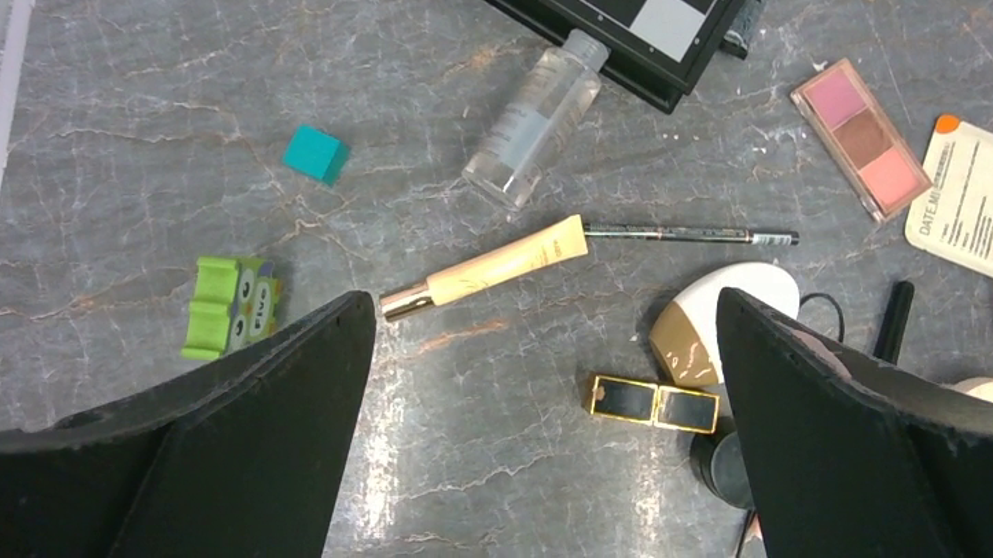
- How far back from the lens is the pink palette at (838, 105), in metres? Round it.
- That's 0.40 m.
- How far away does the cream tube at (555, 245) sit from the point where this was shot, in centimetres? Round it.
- About 35 cm.
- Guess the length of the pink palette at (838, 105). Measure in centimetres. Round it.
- Around 10 cm, longest side.
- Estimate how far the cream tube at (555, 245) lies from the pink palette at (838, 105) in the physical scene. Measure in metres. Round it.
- Straight line: 0.22 m.
